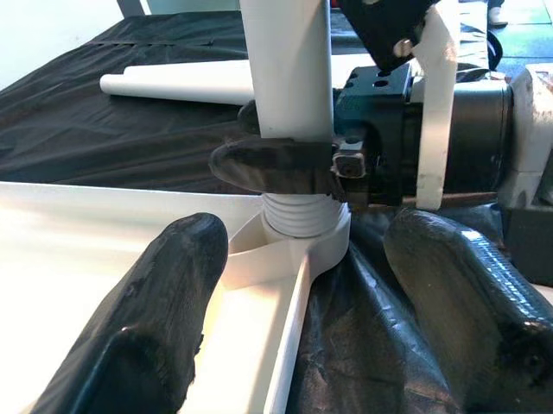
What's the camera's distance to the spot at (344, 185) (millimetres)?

149 mm

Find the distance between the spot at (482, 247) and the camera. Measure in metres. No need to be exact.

0.07 m

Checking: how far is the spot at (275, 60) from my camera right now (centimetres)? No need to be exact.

13 cm

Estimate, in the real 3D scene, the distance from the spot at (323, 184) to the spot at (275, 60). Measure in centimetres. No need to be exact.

5 cm

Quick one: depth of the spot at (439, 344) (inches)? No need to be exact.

3 in

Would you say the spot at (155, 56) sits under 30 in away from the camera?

yep

